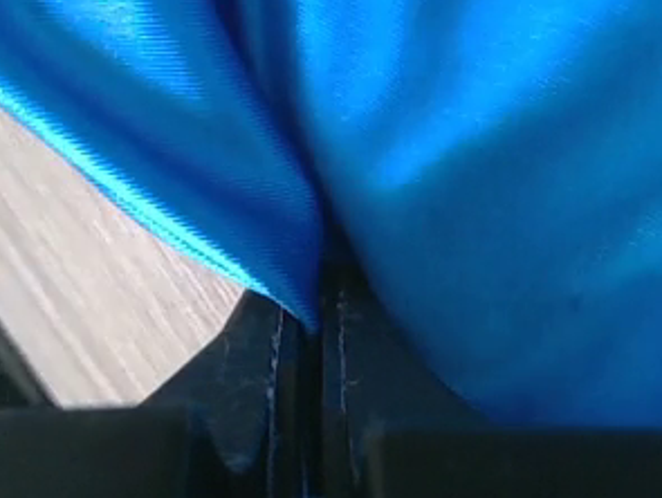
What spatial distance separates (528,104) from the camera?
0.108 meters

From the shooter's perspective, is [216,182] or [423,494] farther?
[216,182]

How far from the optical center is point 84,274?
0.203 metres

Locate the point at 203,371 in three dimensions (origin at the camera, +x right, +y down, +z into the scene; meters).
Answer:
(-0.014, 0.013, 0.097)

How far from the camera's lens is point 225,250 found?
0.116 meters

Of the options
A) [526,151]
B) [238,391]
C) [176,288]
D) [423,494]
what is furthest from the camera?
[176,288]

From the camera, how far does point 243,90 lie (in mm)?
117

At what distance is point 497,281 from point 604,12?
0.039 meters

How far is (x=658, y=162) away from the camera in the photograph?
0.106 m

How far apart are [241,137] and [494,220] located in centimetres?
3.5

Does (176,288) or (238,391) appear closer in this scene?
(238,391)

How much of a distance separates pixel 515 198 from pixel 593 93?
1.7 cm

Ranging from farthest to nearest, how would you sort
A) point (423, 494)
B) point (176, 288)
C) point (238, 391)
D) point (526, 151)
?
point (176, 288)
point (526, 151)
point (238, 391)
point (423, 494)

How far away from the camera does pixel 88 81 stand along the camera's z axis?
114 mm

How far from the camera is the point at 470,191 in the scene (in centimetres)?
11.6

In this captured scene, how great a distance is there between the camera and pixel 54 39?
4.43 inches

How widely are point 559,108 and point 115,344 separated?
0.136 m

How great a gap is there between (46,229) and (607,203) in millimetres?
137

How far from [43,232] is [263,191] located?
0.339 feet

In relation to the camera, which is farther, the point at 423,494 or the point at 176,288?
the point at 176,288

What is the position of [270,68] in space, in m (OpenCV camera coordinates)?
(-0.008, -0.025, 0.119)

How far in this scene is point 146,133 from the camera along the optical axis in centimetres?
11.5

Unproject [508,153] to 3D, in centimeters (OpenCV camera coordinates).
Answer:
(2.3, -1.2, 11.2)
